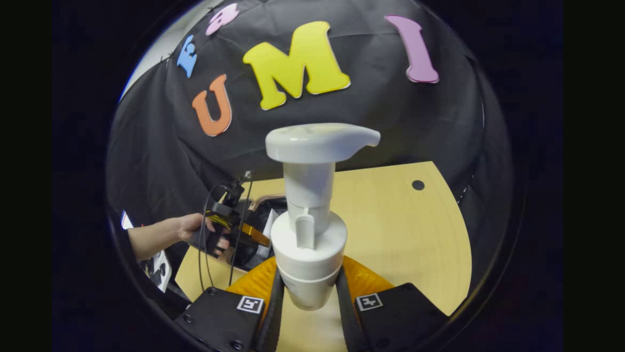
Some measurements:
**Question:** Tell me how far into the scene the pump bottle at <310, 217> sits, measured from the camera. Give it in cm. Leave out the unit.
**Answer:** 7.3

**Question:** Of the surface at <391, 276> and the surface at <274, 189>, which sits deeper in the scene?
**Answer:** surface at <274, 189>

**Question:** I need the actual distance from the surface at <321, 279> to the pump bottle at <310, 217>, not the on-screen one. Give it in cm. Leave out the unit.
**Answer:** 5.3

